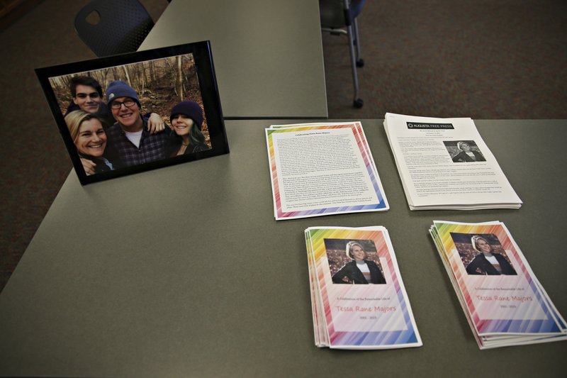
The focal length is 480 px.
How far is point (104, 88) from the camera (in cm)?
77.1
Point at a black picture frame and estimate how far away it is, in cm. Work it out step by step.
Location: (171, 94)
Opposite edges: (47, 100), (220, 100)
Size in pixels = 220 - 47 = 173 px
Real size ≈ 28.5 cm
Distance from the camera = focal length × real size / size in pixels = 480 × 28.5 / 173 = 79.1 cm
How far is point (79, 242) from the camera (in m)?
0.763
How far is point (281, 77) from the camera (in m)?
1.074
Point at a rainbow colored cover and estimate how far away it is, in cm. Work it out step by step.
Location: (354, 294)
Opposite edges: (329, 228), (384, 348)
Size in pixels = √((384 - 329)² + (348 - 228)²) = 132 px
Real size ≈ 18.9 cm
Distance from the camera = focal length × real size / size in pixels = 480 × 18.9 / 132 = 68.7 cm
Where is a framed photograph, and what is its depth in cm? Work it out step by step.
Location: (137, 110)
Opposite edges: (54, 116), (220, 103)
Size in pixels = √((220 - 54)² + (116 - 103)²) = 167 px
Real size ≈ 27.7 cm
Distance from the camera = focal length × real size / size in pixels = 480 × 27.7 / 167 = 79.6 cm
